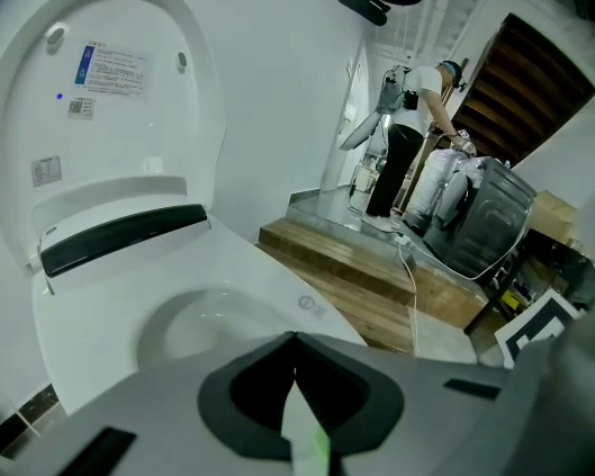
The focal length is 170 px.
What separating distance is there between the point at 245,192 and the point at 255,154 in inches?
7.60

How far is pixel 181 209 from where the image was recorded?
0.281 m

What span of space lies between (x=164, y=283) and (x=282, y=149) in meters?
0.970

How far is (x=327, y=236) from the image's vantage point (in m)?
1.172

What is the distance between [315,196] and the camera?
186.2cm

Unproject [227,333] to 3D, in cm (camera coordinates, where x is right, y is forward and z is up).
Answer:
(-16.6, 35.0, -22.8)

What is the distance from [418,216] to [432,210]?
0.165 m

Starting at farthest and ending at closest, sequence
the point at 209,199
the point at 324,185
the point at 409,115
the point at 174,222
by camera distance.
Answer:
the point at 324,185 → the point at 409,115 → the point at 209,199 → the point at 174,222

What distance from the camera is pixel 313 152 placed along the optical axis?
4.646 ft

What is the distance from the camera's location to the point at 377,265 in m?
0.991

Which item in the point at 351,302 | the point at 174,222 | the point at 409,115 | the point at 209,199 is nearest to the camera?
the point at 174,222

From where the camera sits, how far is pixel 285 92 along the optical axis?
75.0 cm

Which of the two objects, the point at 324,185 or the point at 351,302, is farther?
the point at 324,185

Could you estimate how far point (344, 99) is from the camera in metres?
1.590

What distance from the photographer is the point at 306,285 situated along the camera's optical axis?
294 mm

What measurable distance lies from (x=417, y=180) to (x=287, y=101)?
7.649ft

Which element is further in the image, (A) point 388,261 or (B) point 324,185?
(B) point 324,185

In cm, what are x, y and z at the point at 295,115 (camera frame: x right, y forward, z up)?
(-0.8, 92.5, 75.2)

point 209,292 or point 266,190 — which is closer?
point 209,292

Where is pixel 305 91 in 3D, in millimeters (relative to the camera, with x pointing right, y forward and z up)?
(58, 906, 933)

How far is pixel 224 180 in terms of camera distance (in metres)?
0.654

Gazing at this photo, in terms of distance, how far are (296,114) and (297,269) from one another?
0.944 m

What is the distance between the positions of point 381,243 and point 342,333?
104.9 centimetres
